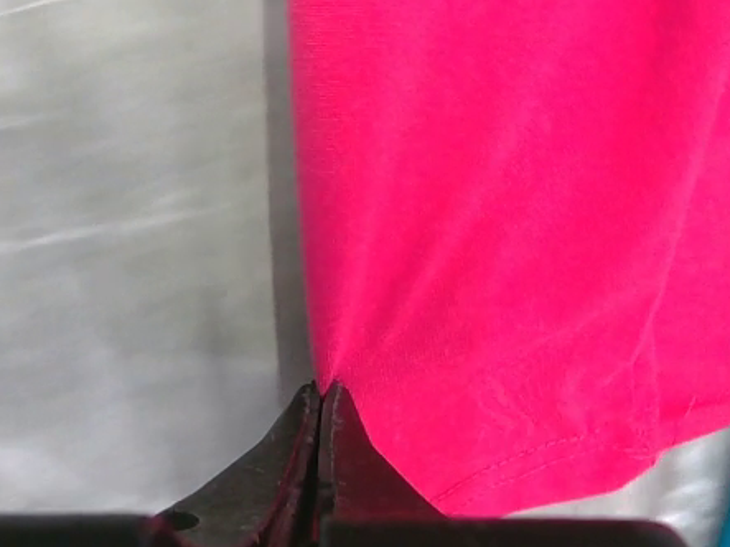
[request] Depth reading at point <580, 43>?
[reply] 5.6 inches.
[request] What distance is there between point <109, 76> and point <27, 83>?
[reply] 0.6 inches.
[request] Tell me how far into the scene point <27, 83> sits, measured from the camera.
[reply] 4.6 inches.
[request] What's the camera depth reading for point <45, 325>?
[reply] 5.3 inches.
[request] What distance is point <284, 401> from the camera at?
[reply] 6.4 inches.
